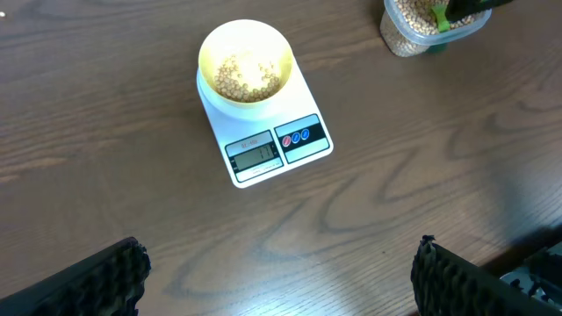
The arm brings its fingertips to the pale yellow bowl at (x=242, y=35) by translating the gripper 5cm to the left, 5cm up and 34cm forward.
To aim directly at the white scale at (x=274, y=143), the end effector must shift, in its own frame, down.
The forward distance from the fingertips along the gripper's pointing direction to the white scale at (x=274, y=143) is 30cm.
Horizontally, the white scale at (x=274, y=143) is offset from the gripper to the left.
